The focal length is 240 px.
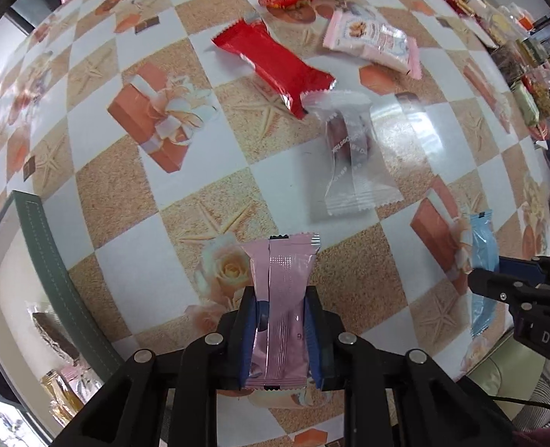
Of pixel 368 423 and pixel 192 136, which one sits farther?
pixel 192 136

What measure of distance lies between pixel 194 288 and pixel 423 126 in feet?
0.661

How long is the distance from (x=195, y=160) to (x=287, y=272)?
86 millimetres

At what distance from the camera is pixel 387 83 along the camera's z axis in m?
0.146

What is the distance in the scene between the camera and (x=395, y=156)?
5.68 inches

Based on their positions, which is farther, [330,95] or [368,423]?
[330,95]

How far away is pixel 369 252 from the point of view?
0.141m

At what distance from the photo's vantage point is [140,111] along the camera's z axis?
5.28 inches

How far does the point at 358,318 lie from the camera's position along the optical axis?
0.459ft

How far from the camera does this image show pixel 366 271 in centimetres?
14.1

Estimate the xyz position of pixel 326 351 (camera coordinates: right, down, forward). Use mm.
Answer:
(17, 42, 69)

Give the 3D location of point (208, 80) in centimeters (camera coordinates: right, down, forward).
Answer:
(-4.6, -9.9, 13.7)

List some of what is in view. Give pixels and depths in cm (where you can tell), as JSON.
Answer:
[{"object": "dark sweet", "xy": [350, 153], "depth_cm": 12.1}, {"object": "dark green strip", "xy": [50, 257]}, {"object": "blue packet", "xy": [481, 249], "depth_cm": 11.4}, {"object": "tablecloth", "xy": [131, 173], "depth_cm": 13.3}, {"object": "red packet", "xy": [273, 64], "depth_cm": 12.6}, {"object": "pink snack packet", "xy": [280, 287], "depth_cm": 10.6}]

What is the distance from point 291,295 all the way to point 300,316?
10mm

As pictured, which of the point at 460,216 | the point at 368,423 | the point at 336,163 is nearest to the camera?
the point at 368,423

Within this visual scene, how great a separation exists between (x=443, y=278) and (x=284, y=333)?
134 mm

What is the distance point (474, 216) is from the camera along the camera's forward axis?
0.120 m

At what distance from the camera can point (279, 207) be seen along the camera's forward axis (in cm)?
13.8
